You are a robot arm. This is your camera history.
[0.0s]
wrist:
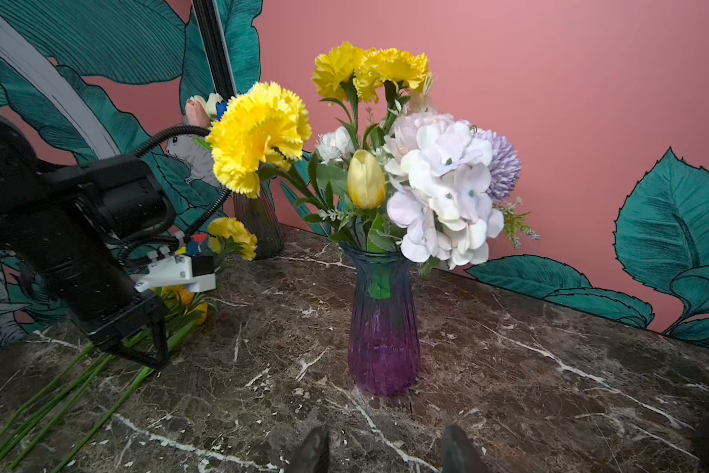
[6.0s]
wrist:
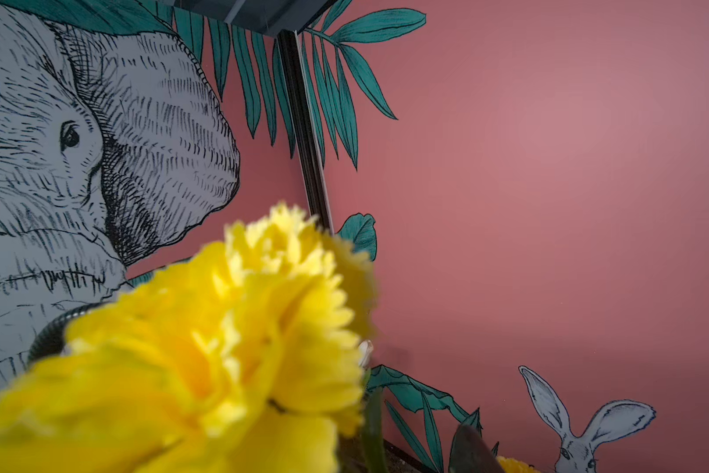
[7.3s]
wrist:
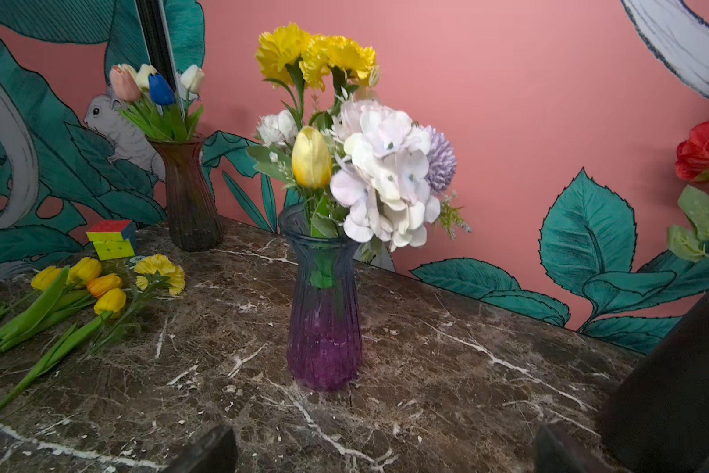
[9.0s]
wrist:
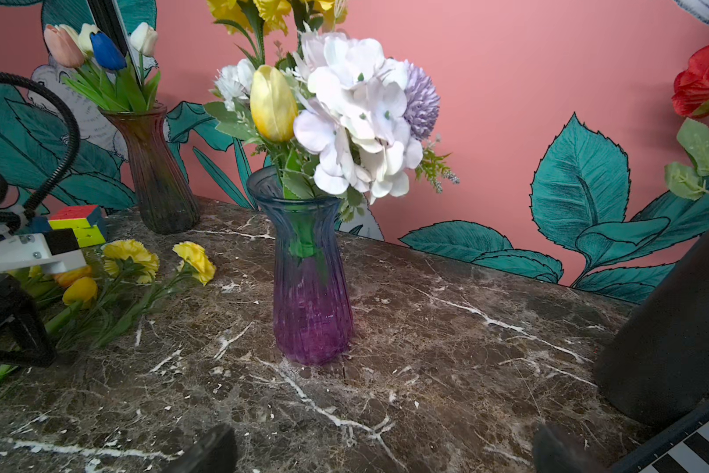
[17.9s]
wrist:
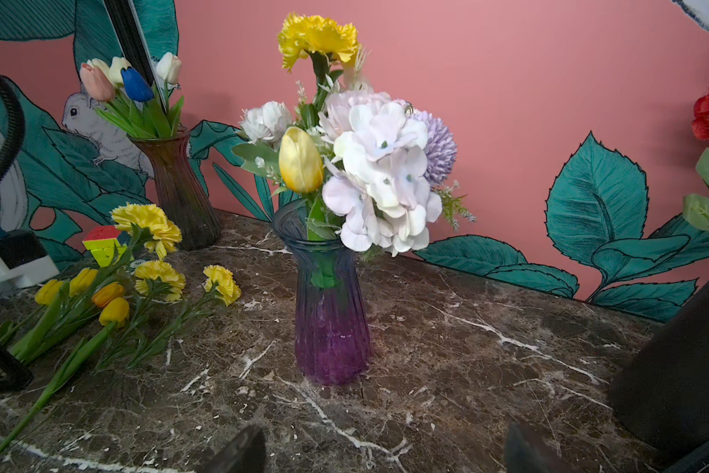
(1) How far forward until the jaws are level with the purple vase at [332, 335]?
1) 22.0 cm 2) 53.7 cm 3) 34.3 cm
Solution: 1) 22.0 cm
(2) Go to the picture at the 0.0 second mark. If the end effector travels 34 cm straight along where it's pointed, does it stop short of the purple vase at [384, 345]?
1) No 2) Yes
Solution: 1) No
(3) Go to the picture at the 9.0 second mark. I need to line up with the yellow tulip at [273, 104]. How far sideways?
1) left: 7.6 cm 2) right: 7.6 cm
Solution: 1) left: 7.6 cm
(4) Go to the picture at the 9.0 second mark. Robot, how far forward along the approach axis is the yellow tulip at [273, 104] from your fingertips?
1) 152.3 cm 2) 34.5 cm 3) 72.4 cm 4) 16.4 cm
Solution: 4) 16.4 cm
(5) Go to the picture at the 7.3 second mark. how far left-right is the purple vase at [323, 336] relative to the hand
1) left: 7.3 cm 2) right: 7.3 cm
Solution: 1) left: 7.3 cm
